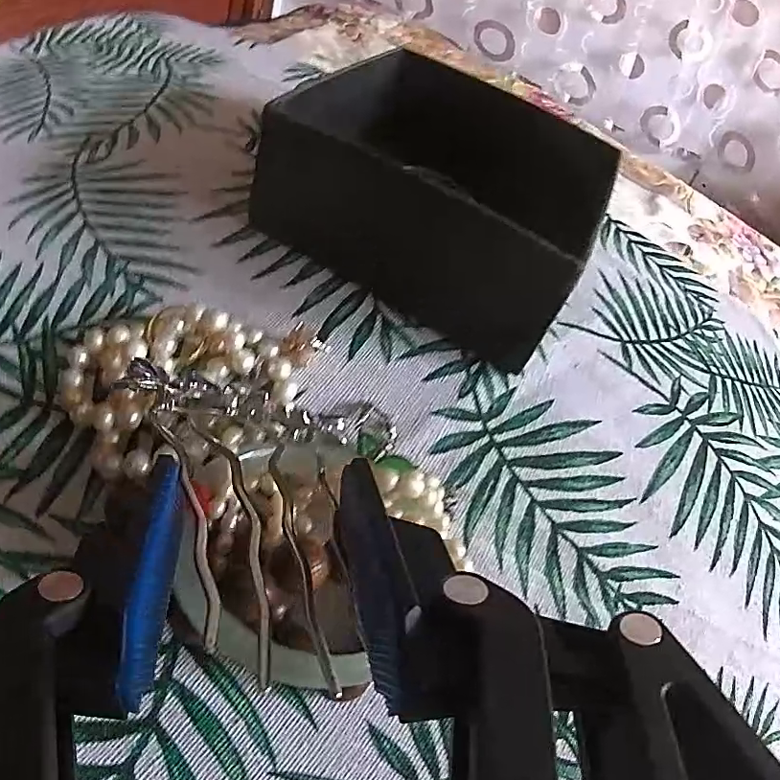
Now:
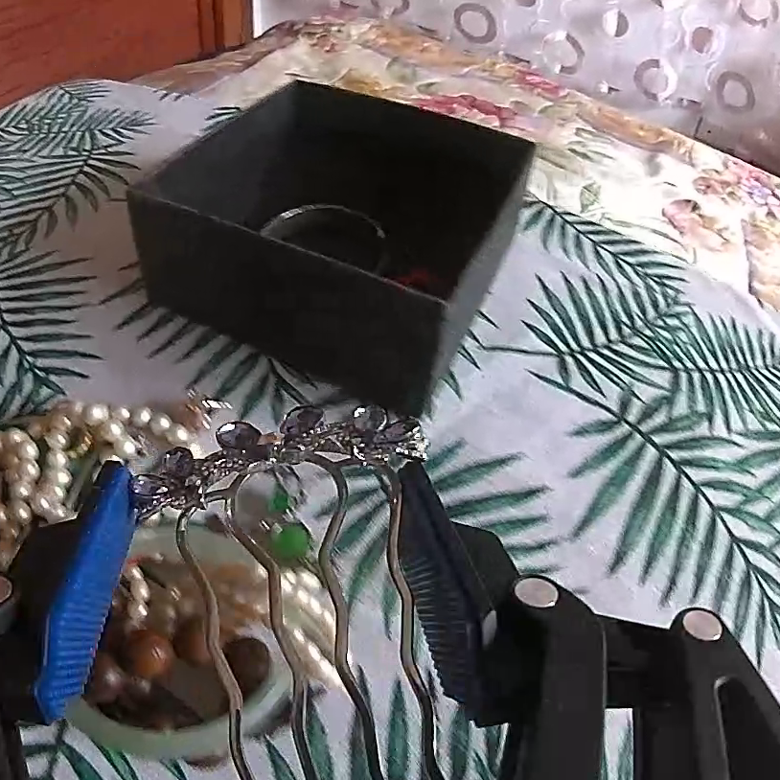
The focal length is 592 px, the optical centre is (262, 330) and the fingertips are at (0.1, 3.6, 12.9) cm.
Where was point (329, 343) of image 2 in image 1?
[448, 288]
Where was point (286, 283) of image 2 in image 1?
[419, 221]
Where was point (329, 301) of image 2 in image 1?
[460, 245]
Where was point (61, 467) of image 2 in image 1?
[169, 374]
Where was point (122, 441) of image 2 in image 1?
[240, 353]
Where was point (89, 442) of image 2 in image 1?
[200, 351]
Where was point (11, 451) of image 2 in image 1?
[113, 351]
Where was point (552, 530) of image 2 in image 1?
[626, 490]
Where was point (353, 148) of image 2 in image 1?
[445, 120]
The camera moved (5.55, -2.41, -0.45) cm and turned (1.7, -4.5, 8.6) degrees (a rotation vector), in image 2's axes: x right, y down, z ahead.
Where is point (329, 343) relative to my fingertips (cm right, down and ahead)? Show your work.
In image 1: (448, 288)
Lens distortion: small
Without the rotation = (448, 288) rotated by (-1.7, 4.5, -8.6) degrees = (492, 273)
Parallax in x = 492 - 329 = 163 px
Pixels from centre = 492 - 262 = 230 px
Depth = (focal length * move right - pixels from centre * move ahead) / parallax = (592 * 5.55 - 230 * (-0.45)) / 163 = (3285.6 - (-103.5)) / 163 = 3389.1 / 163 = 20.8 cm
Right of the camera = (x - centre x) * depth / focal length = (329 - 262) * 20.8 / 592 = 2.4 cm
Down from the camera = (y - centre y) * depth / focal length = (343 - 330) * 20.8 / 592 = 0.5 cm
From the fingertips = (right, down, depth) - fingertips = (2.4, 0.5, 20.8) - (0.1, 3.6, 12.9) = (2.3, -3.1, 7.9) cm
Would the fingertips close on that exact spot? no
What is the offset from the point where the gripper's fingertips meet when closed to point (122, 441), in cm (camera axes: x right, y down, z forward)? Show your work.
In image 1: (240, 353)
Lens distortion: small
Without the rotation = (240, 353) rotated by (-1.7, 4.5, -8.6) degrees = (291, 370)
Parallax in x = 291 - 122 = 169 px
Pixels from centre = 291 - 262 = 29 px
Depth = (focal length * move right - pixels from centre * move ahead) / parallax = (592 * 5.55 - 29 * (-0.45)) / 169 = (3285.6 - (-13.05)) / 169 = 3298.65 / 169 = 19.5 cm
Right of the camera: about -4.8 cm
Down from the camera: about 3.8 cm
From the fingertips = (right, down, depth) - fingertips = (-4.8, 3.8, 19.5) - (0.1, 3.6, 12.9) = (-4.9, 0.2, 6.6) cm
Would the fingertips close on that exact spot? no
